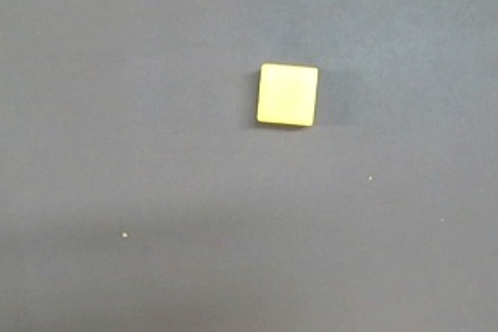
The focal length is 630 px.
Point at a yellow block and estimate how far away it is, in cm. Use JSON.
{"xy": [286, 84], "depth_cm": 54.1}
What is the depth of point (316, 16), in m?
0.569
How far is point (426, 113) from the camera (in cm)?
58.5
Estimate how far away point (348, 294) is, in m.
0.623
